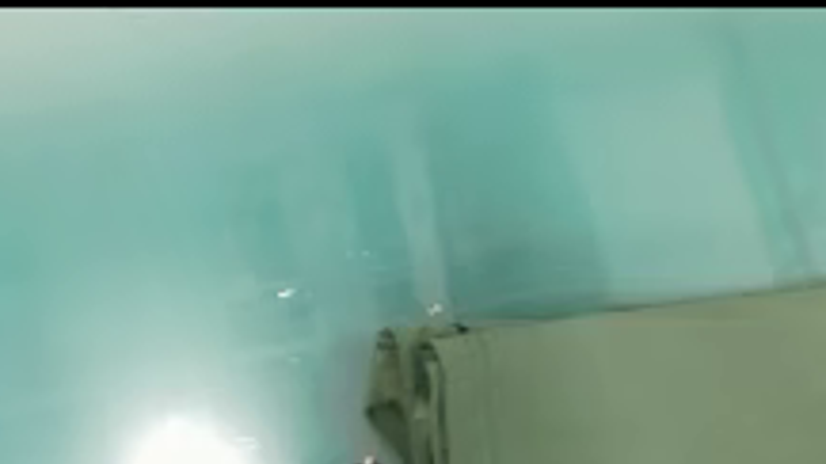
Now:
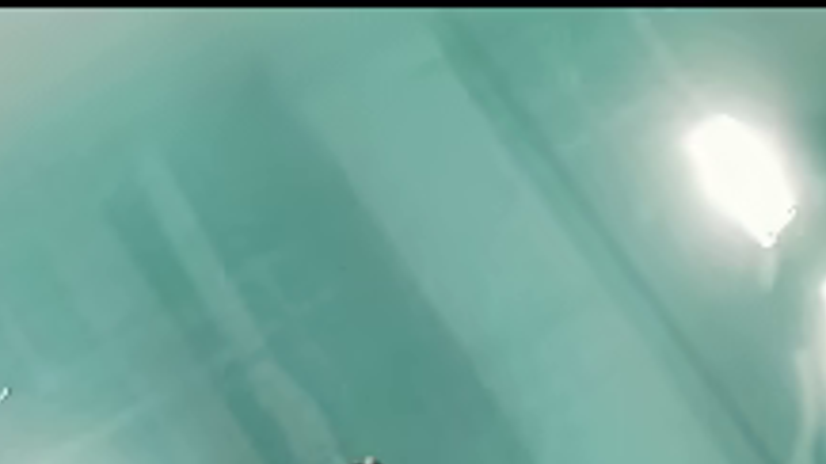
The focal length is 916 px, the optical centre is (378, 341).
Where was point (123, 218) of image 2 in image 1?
[587, 188]
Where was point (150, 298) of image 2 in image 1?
[592, 269]
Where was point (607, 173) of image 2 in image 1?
out of view
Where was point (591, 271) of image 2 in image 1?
out of view
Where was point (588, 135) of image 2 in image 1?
out of view
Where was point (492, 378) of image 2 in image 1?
out of view
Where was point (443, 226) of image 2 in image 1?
out of view
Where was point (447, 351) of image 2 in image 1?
out of view
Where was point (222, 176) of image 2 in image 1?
[690, 178]
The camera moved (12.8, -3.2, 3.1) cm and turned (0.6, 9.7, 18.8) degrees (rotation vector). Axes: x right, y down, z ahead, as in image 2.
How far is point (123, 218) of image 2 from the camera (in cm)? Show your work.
Match in image 1: (587, 188)
Lens distortion: small
With the camera's turn undone = (587, 188) rotated by (-0.6, -9.7, -18.8) degrees = (374, 167)
Parallax in x = 374 − 123 = 251 px
Pixels from centre = 374 − 378 = -4 px
Depth = (focal length × move right − pixels from centre × move ahead) / parallax = (916 × 12.8 − (-4) × 3.1) / 251 = (11724.8 − (-12.4)) / 251 = 11737.2 / 251 = 46.8 cm
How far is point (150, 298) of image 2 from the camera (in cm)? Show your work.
Match in image 1: (592, 269)
Lens distortion: small
With the camera's turn undone = (592, 269) rotated by (-0.6, -9.7, -18.8) degrees = (404, 241)
Parallax in x = 404 − 150 = 254 px
Pixels from centre = 404 − 378 = 26 px
Depth = (focal length × move right − pixels from centre × move ahead) / parallax = (916 × 12.8 − 26 × 3.1) / 254 = (11724.8 − 80.6) / 254 = 11644.2 / 254 = 45.8 cm
